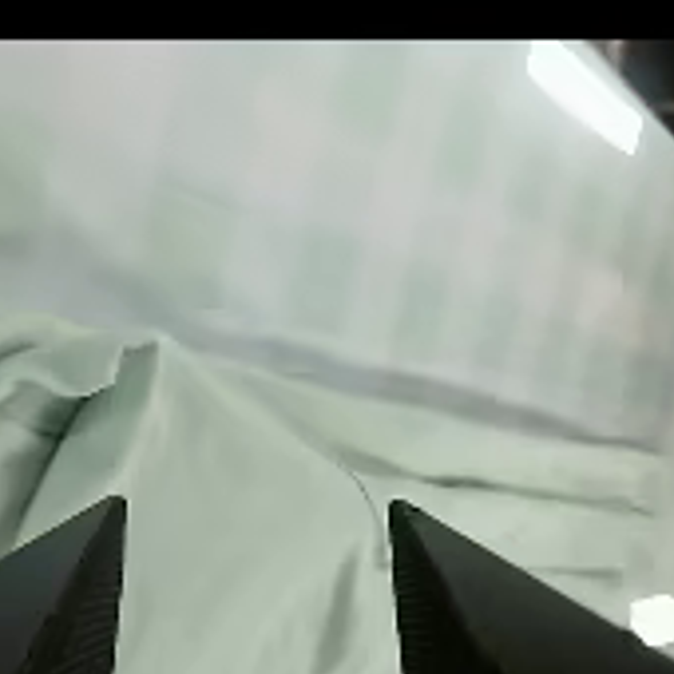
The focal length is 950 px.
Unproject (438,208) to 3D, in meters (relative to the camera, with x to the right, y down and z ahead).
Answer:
(0.045, -0.057, 0.432)

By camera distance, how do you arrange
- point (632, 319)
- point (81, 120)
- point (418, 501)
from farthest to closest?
point (632, 319) > point (418, 501) > point (81, 120)

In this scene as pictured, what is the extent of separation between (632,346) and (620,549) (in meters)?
0.151

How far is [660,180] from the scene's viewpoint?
620mm

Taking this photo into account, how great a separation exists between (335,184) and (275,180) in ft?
0.112

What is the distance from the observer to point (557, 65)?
48.9 cm

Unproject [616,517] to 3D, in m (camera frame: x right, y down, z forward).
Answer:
(0.193, 0.125, 0.666)

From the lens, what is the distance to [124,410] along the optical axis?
30.1cm

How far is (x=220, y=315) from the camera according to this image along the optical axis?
0.338 m

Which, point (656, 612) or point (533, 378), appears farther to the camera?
point (656, 612)

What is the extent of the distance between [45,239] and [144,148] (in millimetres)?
45

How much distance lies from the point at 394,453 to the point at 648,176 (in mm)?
276

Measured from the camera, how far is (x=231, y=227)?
33.4cm

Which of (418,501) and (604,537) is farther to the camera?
(604,537)

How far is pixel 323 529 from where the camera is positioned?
411 mm

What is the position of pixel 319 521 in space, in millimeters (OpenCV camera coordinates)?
(-8, 79, 408)

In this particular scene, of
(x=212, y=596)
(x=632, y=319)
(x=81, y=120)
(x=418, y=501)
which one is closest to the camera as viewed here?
(x=81, y=120)

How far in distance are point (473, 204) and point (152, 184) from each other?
19.5cm

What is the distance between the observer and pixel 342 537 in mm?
424

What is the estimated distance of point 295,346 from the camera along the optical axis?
1.224 feet

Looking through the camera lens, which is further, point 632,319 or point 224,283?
point 632,319

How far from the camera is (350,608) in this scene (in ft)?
1.432

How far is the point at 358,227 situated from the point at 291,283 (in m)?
0.044
